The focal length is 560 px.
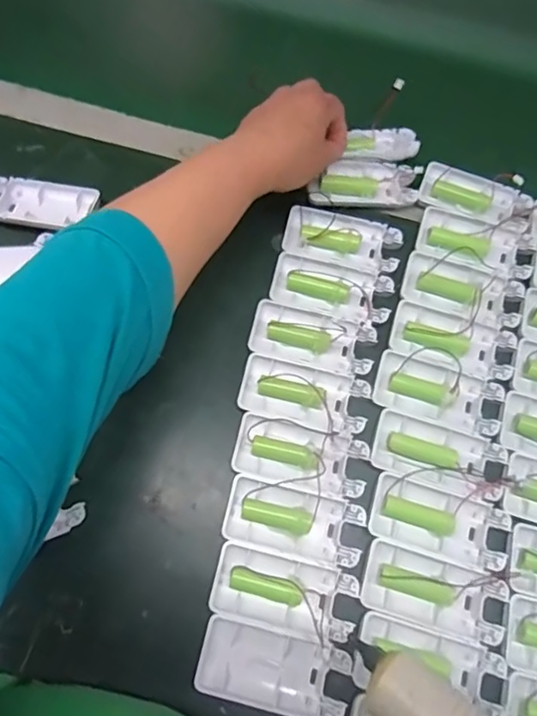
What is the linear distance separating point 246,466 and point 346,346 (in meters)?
0.123

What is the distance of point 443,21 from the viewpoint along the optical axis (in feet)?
1.846

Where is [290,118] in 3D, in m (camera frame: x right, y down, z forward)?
(0.016, -0.172, 0.395)

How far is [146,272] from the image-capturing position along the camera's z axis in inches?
12.18

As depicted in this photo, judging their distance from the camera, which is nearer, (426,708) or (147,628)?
(426,708)

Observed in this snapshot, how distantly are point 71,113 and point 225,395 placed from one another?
1.023ft

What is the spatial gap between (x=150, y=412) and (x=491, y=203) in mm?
340

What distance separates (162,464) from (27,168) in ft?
0.927

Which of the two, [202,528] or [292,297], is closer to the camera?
[202,528]

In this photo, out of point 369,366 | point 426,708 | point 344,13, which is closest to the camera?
point 426,708

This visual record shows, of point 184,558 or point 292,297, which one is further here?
point 292,297

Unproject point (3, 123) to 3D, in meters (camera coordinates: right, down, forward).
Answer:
(-0.237, -0.210, 0.485)

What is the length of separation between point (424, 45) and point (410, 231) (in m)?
0.240

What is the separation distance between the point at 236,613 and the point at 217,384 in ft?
0.516

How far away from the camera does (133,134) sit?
0.509 metres

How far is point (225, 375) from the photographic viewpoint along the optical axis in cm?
42.4

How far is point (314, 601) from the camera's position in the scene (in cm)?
37.7

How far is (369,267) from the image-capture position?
0.454 metres

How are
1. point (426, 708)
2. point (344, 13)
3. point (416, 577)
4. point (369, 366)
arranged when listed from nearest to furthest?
1. point (426, 708)
2. point (416, 577)
3. point (369, 366)
4. point (344, 13)

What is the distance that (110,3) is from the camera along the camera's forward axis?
0.524 metres

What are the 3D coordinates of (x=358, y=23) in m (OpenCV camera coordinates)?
(0.093, -0.346, 0.569)

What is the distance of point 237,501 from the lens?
1.295 feet

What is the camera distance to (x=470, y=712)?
28.8 cm
